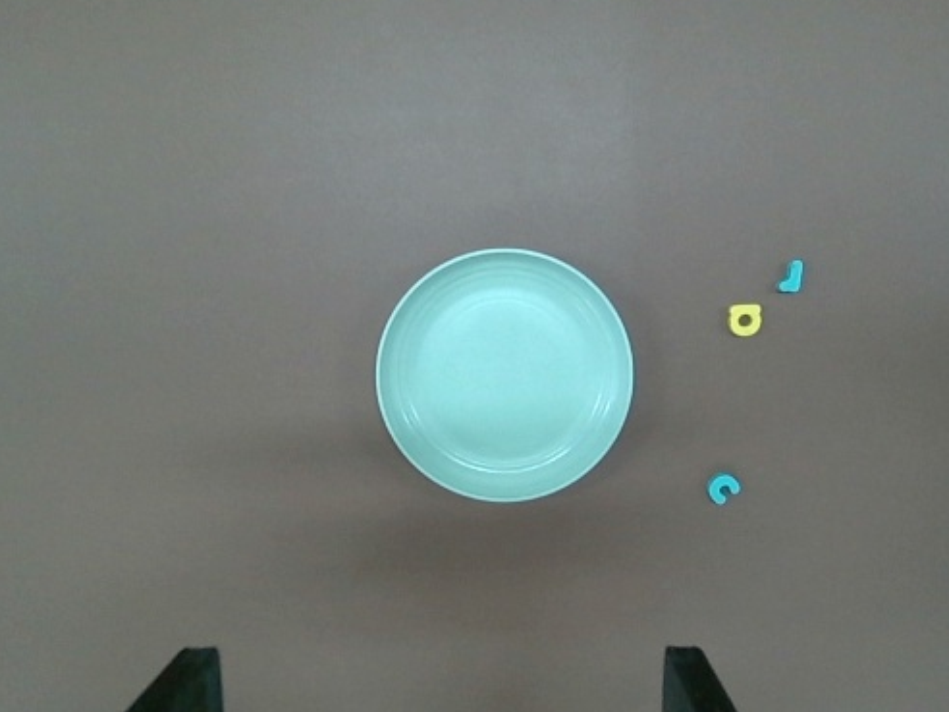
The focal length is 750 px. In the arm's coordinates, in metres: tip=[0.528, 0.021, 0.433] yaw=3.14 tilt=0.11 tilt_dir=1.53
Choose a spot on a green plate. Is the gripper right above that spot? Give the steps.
Green plate: at (506, 354)
Going straight down, the gripper lands at: (481, 351)
Error right in the picture ≈ 0.020 m
Error up in the picture ≈ -0.003 m
Picture right, in the arm's axes = (cos(yaw), sin(yaw)) = (cos(3.14), sin(3.14)) = (-1.000, 0.002)
Picture up, in the arm's axes = (-sin(yaw), cos(yaw)) = (-0.002, -1.000)
Move = error right × picture right + error up × picture up = 0.020 × (-1.000, 0.002) + (-0.003) × (-0.002, -1.000) = (-0.020, 0.003) m
Target = tip + move = (0.528, 0.021) + (-0.020, 0.003) = (0.508, 0.024) m
Distance to move = √((-0.020)² + 0.003²) = 0.02022 m
Lined up (within 0.02 m)? 0.02022 ≥ 0.02, so no
